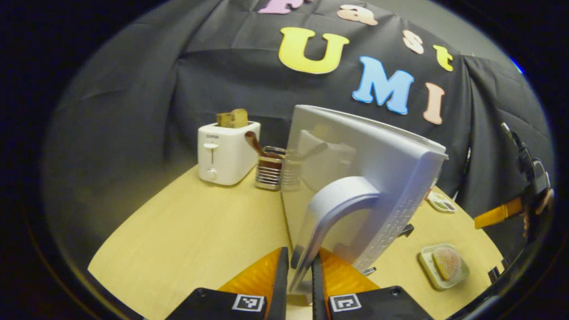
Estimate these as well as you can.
- Estimate the distance from the camera to pixel (324, 66).
[1] 344 millimeters [2] 722 millimeters [3] 164 millimeters
- 2
- I'd like to know which is nearer the camera: pixel (197, 67) or pixel (204, 265).
[1] pixel (204, 265) [2] pixel (197, 67)
- 1
- How far off is pixel (317, 72) from whoever took this picture?
[1] 388 millimeters [2] 2652 millimeters [3] 1398 millimeters [4] 737 millimeters
- 4
- So how far away from us is pixel (351, 96) in this picture?
[1] 1452 millimeters [2] 785 millimeters [3] 425 millimeters
- 2
- I need to know which is nearer the camera, pixel (280, 94) or pixel (167, 208).
[1] pixel (280, 94) [2] pixel (167, 208)
- 2
